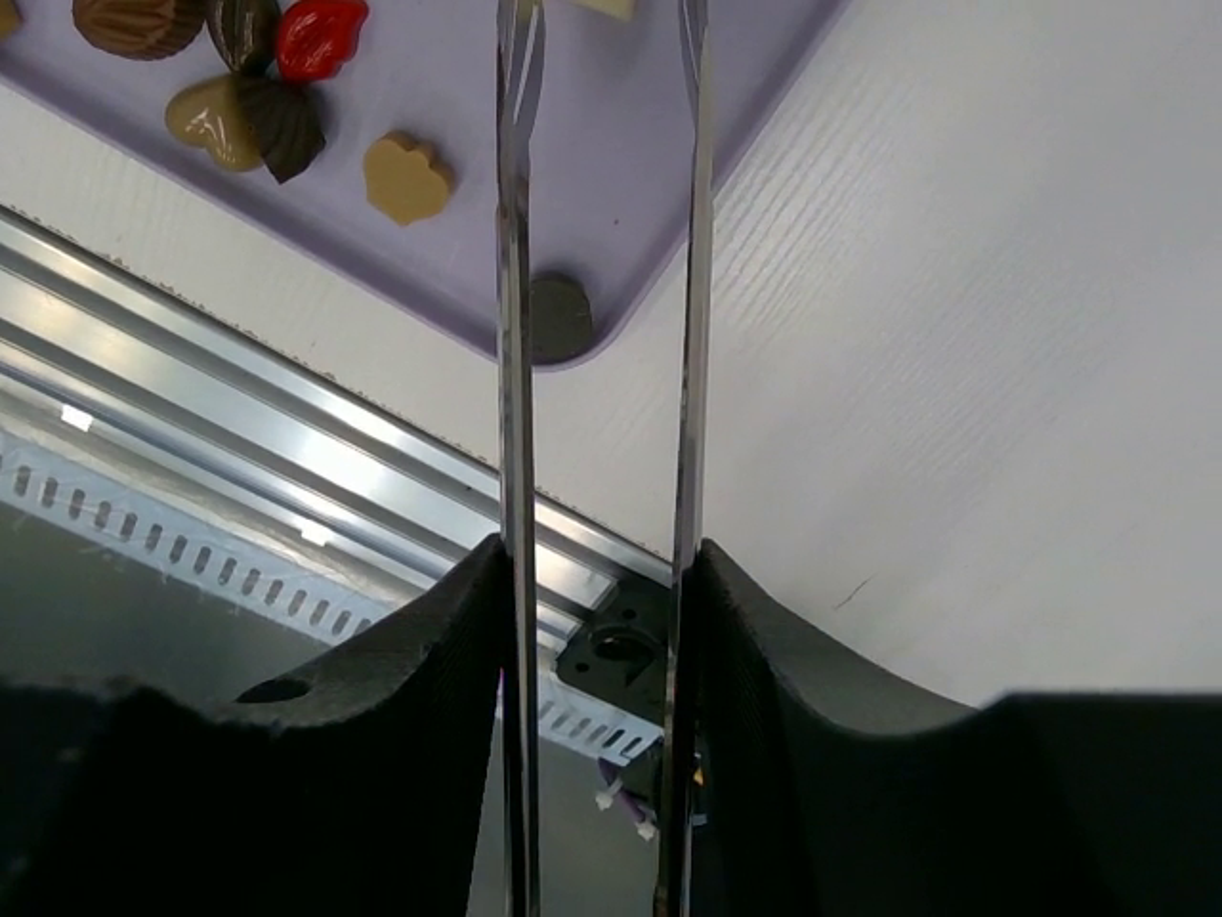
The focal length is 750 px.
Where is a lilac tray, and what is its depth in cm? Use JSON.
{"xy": [613, 134], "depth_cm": 23.6}
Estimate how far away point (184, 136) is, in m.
0.230
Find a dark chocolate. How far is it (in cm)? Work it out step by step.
Pixel: (281, 113)
Opposite edges: (255, 132), (313, 107)
Size in the image = √((313 - 255)² + (132 - 107)²) = 63 px
True size ≈ 1.8 cm
Distance from the camera = focal length × true size / size in the image = 750 × 1.8 / 63 = 21.4 cm
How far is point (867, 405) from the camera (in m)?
0.288
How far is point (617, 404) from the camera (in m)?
0.289
